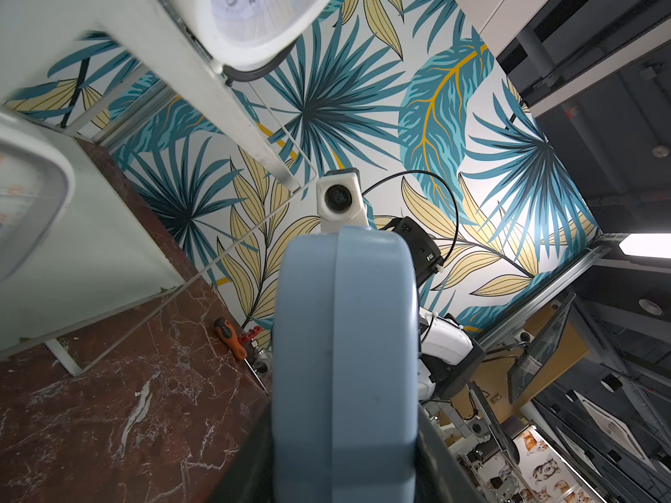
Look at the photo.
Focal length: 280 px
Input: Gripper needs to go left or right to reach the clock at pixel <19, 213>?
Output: left
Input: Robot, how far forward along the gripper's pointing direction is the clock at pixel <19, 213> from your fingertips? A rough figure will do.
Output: Estimated 7 centimetres.
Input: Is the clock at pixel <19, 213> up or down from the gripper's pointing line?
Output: You'd move up.
